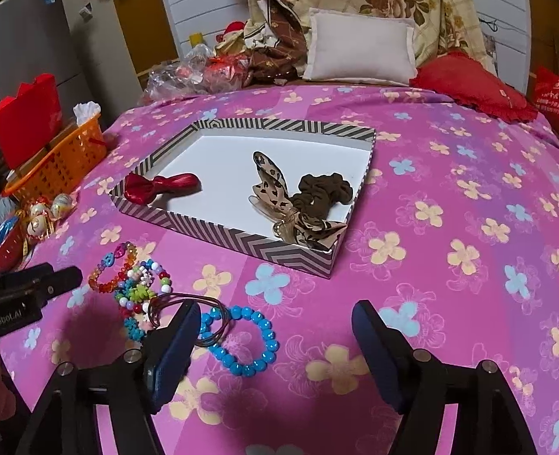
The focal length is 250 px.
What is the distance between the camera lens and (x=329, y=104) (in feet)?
1.477

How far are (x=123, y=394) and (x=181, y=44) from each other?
1.447 metres

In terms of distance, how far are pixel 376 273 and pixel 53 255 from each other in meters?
0.473

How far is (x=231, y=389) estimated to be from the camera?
156 millimetres

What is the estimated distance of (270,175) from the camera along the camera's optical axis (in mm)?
254

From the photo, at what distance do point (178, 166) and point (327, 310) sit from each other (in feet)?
1.101

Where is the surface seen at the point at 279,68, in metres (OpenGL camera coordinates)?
(0.004, 0.565, -0.777)

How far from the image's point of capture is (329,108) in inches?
17.39

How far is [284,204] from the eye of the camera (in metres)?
0.255

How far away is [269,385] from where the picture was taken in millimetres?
156

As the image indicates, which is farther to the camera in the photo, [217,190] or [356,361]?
[217,190]

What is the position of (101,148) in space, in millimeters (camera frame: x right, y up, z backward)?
(-461, 212, -523)

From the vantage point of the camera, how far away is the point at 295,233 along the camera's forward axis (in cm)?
23.0

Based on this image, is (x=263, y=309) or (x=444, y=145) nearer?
(x=263, y=309)

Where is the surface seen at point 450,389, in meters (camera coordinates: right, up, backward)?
(0.054, -0.050, -0.054)

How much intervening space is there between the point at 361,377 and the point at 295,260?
108 millimetres

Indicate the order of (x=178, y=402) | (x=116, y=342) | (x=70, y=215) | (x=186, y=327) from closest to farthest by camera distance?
(x=186, y=327) < (x=178, y=402) < (x=116, y=342) < (x=70, y=215)

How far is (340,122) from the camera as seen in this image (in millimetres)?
431

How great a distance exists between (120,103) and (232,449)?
6.050ft

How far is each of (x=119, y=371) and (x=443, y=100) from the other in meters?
0.734

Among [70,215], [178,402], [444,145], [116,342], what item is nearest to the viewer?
[178,402]

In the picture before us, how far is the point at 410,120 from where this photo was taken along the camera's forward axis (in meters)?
0.417

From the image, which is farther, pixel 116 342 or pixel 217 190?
pixel 217 190
